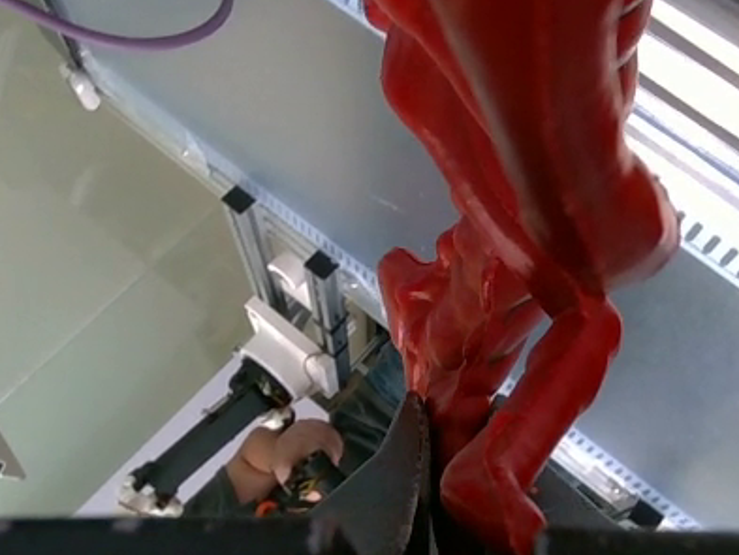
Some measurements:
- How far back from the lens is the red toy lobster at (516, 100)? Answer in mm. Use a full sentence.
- The distance between the lens and the red toy lobster at (516, 100) is 97 mm.
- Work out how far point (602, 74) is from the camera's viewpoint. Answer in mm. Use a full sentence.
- The camera is separated from point (602, 74) by 97 mm.
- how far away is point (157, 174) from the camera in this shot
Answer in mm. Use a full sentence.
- The picture puts point (157, 174) at a depth of 1425 mm.
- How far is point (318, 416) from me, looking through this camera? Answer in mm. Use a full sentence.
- Measured from the camera, point (318, 416) is 1094 mm away.
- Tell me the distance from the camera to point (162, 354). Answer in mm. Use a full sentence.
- The z-distance from the camera to point (162, 354) is 1739 mm.
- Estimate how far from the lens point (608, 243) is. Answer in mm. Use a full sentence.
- The range from the camera to point (608, 243) is 108 mm.
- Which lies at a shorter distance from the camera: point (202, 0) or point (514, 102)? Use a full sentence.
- From the camera's viewpoint, the closer of point (202, 0) and point (514, 102) is point (514, 102).
